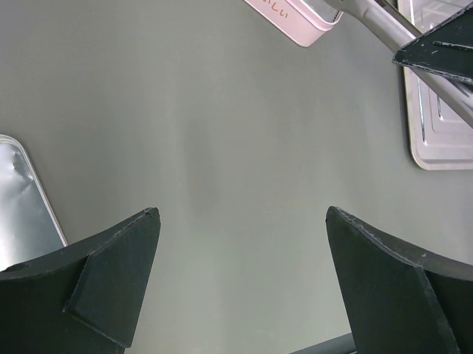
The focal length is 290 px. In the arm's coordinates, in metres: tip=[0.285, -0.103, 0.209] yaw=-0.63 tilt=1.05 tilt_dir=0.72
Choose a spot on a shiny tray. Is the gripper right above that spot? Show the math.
Shiny tray: pixel (30, 230)
Going straight down, the gripper lands at: (183, 216)
Gap right in the image ≈ -0.145 m
Gap up in the image ≈ -0.015 m
Image right, in the arm's axes = (cos(yaw), sin(yaw)) = (cos(-0.63), sin(-0.63)) = (0.808, -0.589)
Image up, in the arm's axes = (-sin(yaw), cos(yaw)) = (0.589, 0.808)
Move = gap right * image right + gap up * image up = -0.145 * (0.808, -0.589) + (-0.015) * (0.589, 0.808) = (-0.126, 0.073) m
Target = tip + move = (0.285, -0.103) + (-0.126, 0.073) = (0.159, -0.030) m
Length of the move = sqrt((-0.126)^2 + 0.073^2) = 0.146 m
Lined up (within 0.02 m)? 0.146 >= 0.02, so no
